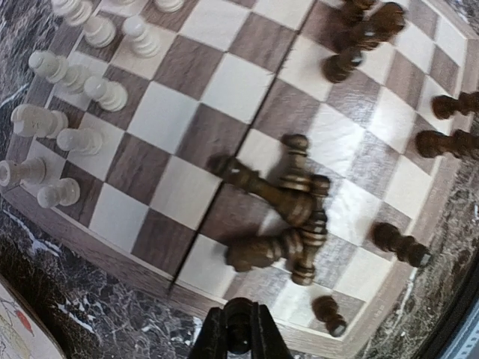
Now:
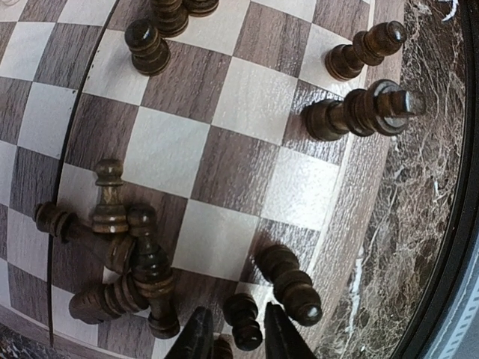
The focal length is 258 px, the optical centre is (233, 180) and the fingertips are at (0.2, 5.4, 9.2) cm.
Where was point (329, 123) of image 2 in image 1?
[435, 146]
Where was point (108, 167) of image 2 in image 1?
[303, 141]
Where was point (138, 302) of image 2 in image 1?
[300, 250]
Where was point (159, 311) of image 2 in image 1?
[309, 261]
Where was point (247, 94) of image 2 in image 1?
[388, 114]
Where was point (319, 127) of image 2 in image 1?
[429, 147]
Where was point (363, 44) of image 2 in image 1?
[463, 101]
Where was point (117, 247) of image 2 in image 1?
[303, 201]
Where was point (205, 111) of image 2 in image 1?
[363, 119]
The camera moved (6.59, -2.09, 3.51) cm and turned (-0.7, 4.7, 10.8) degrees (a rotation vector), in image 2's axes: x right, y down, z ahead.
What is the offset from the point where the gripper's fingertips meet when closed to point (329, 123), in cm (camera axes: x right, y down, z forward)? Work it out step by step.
Same point in image 1: (435, 146)
Lens distortion: too large to triangulate
Depth ≈ 9.0 cm
Right of the camera ≈ 3.6 cm
Down from the camera ≈ -2.1 cm
Offset = (right, down, depth) - fingertips = (3.6, -2.1, 9.0) - (0.2, 5.4, 9.2) = (3.4, -7.5, -0.2) cm
Between the fingers? no
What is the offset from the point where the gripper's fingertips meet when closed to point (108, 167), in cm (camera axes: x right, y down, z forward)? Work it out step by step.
Same point in image 1: (303, 141)
Lens distortion: too large to triangulate
Depth ≈ 8.7 cm
Right of the camera ≈ -4.6 cm
Down from the camera ≈ -0.5 cm
Offset = (right, down, depth) - fingertips = (-4.6, -0.5, 8.7) - (0.2, 5.4, 9.2) = (-4.8, -5.9, -0.5) cm
Between the fingers? no
